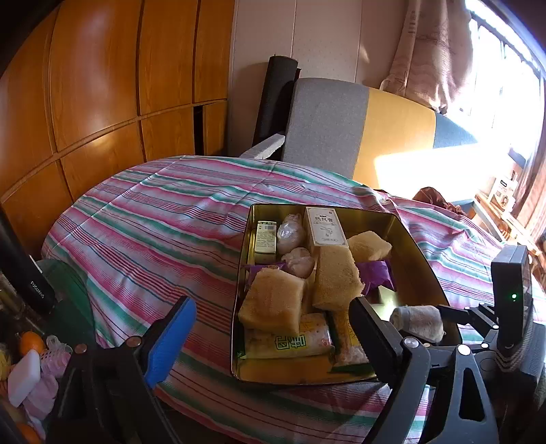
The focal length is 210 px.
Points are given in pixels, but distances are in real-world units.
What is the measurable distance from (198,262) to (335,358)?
9.15 inches

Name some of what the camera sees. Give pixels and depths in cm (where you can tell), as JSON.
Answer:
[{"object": "black bottle", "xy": [24, 270]}, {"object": "white block", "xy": [24, 377]}, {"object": "gold tin", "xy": [324, 206], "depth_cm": 35.3}, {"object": "striped cloth", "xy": [154, 218], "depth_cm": 38.1}, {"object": "white box", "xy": [324, 227], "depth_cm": 30.8}]

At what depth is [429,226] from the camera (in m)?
0.431

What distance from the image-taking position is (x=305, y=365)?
0.199m

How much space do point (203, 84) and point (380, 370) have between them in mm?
1313

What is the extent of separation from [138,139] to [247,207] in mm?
659

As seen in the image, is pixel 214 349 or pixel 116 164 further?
pixel 116 164

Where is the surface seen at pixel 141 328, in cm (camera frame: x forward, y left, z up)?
(20.9, 16.3, -11.3)

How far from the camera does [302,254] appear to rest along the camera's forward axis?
11.24 inches

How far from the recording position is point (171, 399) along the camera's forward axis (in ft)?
0.513

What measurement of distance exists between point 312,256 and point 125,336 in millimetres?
272

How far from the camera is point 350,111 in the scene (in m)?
0.826

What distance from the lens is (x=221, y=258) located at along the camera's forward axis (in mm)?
317

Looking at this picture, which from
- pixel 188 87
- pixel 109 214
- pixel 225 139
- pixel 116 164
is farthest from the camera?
pixel 225 139

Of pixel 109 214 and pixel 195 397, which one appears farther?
pixel 109 214

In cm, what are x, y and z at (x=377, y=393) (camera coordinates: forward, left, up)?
(16.4, -11.8, -17.2)

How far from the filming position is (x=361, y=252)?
0.980 ft

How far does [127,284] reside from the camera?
0.256 metres
